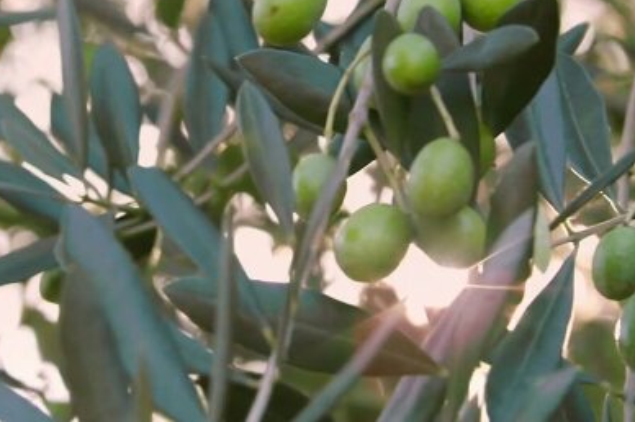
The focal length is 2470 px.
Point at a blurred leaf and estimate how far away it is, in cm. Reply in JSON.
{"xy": [313, 329], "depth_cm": 53.0}
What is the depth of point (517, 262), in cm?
49.9
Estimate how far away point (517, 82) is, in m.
0.542
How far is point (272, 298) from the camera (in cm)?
54.1
